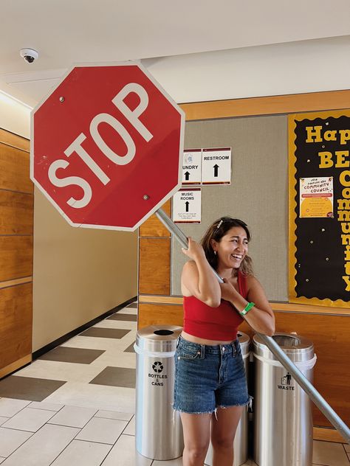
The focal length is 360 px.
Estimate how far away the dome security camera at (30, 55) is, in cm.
267.8
